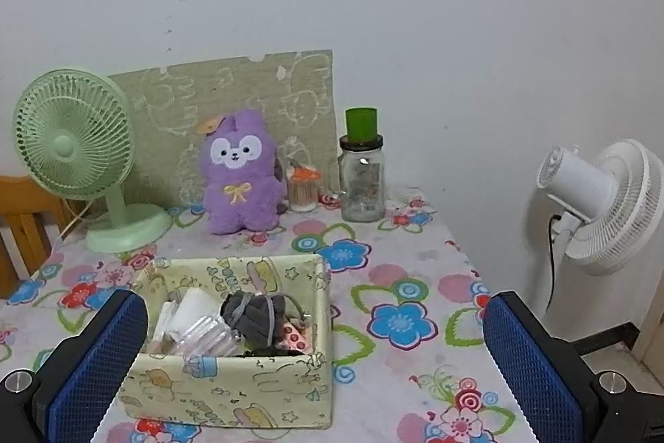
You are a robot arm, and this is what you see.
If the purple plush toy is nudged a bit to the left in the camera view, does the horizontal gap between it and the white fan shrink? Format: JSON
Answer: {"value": "no"}
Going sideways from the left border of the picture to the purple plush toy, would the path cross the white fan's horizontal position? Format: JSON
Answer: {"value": "no"}
